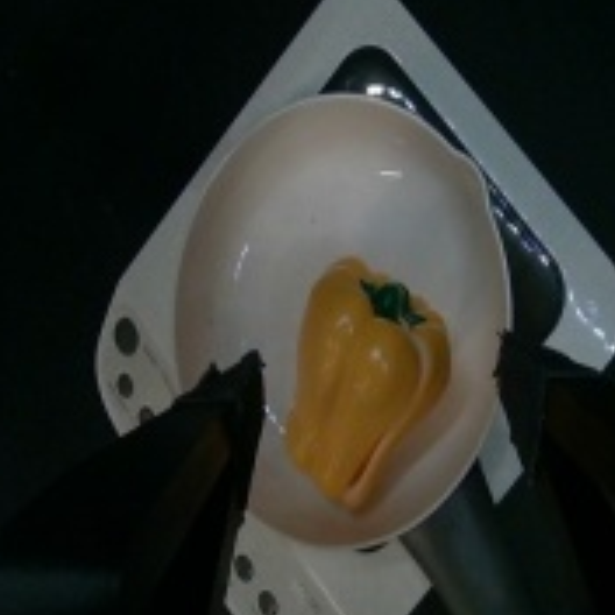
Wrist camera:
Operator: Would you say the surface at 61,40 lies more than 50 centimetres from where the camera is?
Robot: No
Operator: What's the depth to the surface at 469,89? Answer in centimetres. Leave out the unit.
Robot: 22.0
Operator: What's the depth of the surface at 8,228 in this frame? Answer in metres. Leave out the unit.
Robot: 0.289
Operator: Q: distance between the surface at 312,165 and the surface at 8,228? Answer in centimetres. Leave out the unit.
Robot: 16.8
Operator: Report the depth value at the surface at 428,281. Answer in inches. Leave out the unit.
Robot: 8.3
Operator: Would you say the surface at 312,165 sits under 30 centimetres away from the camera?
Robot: Yes
